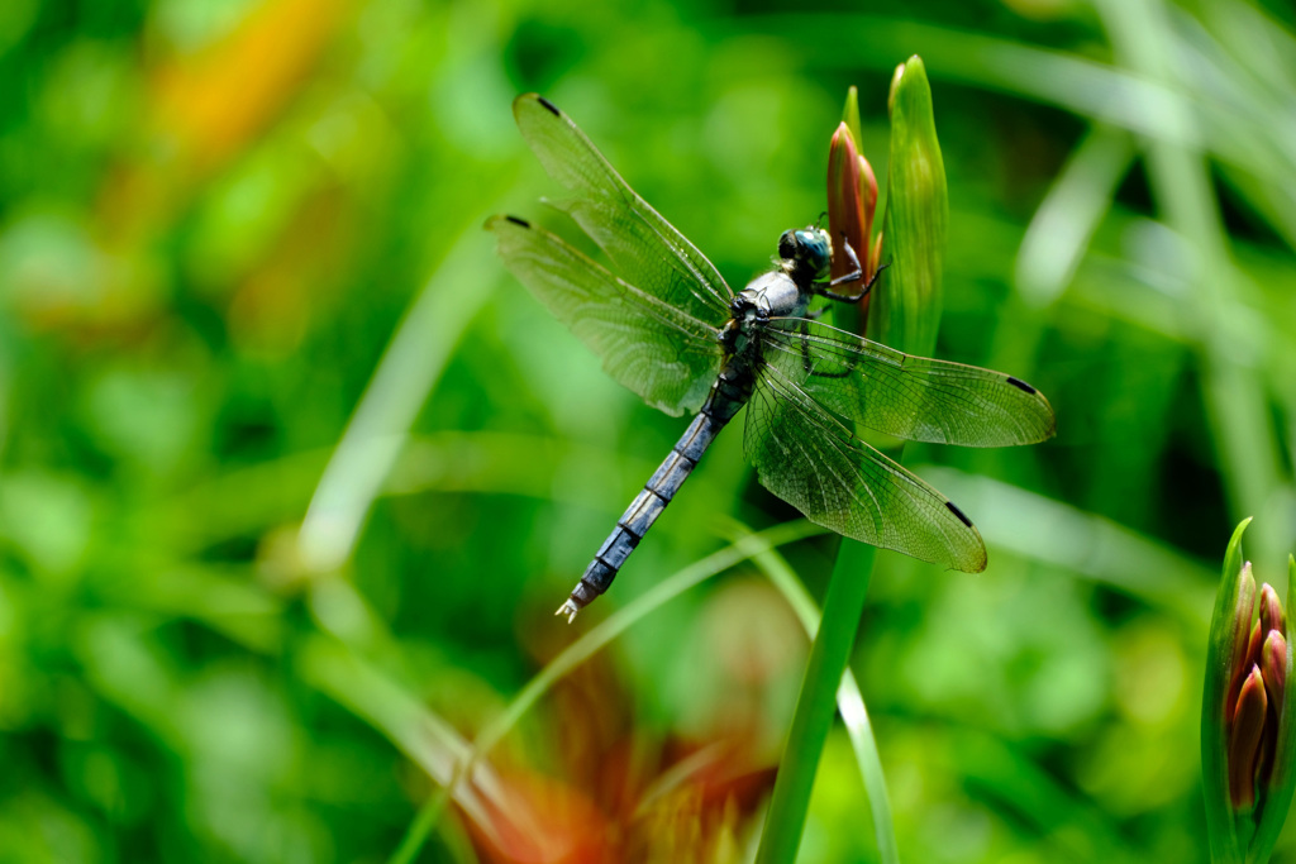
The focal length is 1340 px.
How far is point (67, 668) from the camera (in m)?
0.187
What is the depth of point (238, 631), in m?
0.196
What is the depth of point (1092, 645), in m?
0.203
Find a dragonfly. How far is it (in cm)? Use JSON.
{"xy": [754, 366], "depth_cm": 15.5}
